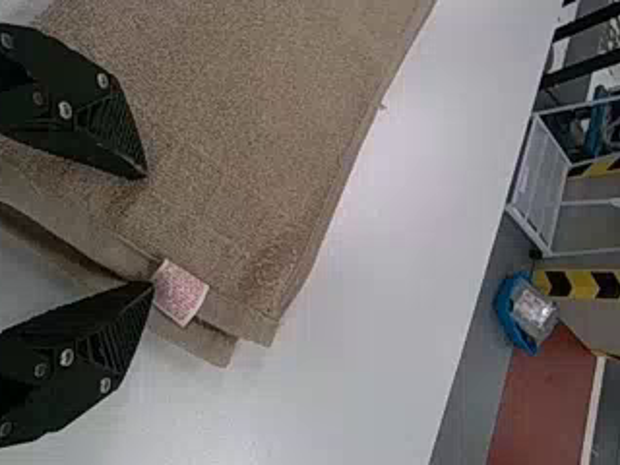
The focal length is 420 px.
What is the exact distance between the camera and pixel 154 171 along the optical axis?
0.197 meters

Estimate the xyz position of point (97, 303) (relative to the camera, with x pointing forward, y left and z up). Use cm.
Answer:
(16.1, 8.3, -2.8)

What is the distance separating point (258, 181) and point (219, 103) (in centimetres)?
4.5

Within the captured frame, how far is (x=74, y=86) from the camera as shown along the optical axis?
142 mm

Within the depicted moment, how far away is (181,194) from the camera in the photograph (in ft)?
0.665

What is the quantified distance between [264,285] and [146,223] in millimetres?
68

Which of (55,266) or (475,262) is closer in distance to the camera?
(55,266)

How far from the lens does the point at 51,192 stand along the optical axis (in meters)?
0.171

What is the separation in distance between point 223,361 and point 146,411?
4.1cm

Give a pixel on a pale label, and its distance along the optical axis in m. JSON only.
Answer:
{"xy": [179, 293], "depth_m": 0.192}

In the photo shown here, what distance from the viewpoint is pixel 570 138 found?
92.06 inches

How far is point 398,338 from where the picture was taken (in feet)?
0.955

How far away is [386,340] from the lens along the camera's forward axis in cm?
28.4

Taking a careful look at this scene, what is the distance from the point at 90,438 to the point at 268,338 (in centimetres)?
9.0

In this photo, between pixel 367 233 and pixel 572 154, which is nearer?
pixel 367 233

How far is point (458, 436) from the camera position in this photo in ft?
5.297

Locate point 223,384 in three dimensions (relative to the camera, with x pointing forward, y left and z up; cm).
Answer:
(21.4, 4.4, -7.8)

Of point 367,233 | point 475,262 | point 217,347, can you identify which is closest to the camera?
point 217,347
